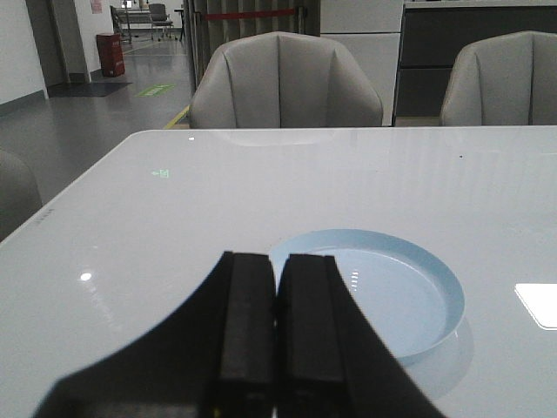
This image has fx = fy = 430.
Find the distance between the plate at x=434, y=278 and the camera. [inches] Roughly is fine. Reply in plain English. The distance between the lens and the plate at x=434, y=278 is 16 in.
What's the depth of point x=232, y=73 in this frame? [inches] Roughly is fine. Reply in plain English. Point x=232, y=73 lies at roughly 45 in from the camera.
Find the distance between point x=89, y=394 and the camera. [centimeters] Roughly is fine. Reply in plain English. The camera sees point x=89, y=394 at a depth of 6 cm.
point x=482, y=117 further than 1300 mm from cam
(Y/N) N
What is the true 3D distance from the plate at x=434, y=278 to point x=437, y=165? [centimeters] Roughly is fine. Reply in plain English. The vector from the plate at x=434, y=278 to point x=437, y=165 has a length of 33 cm.
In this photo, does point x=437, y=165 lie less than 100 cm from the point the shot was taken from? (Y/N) Y
